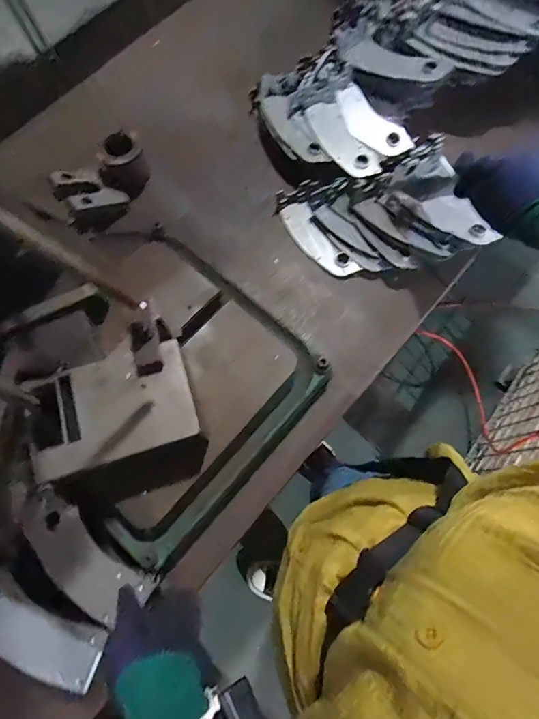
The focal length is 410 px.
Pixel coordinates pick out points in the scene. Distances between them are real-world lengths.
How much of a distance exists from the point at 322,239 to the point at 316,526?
464mm

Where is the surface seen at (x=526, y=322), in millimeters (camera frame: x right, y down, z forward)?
(809, -117, 1296)

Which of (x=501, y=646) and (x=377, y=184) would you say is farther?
(x=377, y=184)

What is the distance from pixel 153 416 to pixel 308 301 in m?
0.322

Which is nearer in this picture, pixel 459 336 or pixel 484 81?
pixel 484 81

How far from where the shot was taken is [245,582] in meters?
1.163

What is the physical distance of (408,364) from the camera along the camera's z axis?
140.3 centimetres

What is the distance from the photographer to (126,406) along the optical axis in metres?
0.473

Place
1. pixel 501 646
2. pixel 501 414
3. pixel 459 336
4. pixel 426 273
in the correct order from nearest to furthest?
pixel 501 646
pixel 426 273
pixel 501 414
pixel 459 336

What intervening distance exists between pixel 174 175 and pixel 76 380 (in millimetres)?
454

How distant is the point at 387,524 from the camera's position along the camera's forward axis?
0.352 meters

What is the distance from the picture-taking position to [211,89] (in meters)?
0.750

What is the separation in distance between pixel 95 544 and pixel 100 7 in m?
1.507

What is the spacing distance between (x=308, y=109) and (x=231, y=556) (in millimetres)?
1105

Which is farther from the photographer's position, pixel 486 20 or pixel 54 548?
pixel 486 20

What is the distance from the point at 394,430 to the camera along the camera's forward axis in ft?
4.380

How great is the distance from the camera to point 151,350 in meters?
0.476

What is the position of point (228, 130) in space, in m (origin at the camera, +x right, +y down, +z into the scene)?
(-0.075, -0.423, 0.761)

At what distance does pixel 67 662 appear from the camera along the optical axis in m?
0.459

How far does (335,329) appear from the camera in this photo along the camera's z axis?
671 mm

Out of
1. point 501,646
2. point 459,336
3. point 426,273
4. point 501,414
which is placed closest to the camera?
point 501,646

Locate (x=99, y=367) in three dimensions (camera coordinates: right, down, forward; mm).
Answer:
(-197, 9, 478)

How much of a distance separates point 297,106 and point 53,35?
1047 mm
